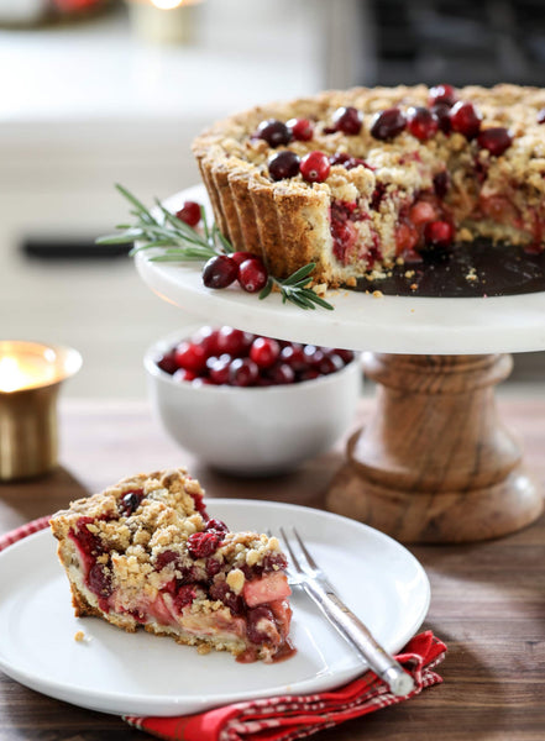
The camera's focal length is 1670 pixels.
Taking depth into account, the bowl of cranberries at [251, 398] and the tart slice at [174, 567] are 17 cm apart.
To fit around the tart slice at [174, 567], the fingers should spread 6 cm.
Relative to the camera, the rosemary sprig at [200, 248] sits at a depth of 83 cm.
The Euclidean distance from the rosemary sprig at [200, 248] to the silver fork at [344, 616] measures 21 cm.
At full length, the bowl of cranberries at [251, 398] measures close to 11 cm.
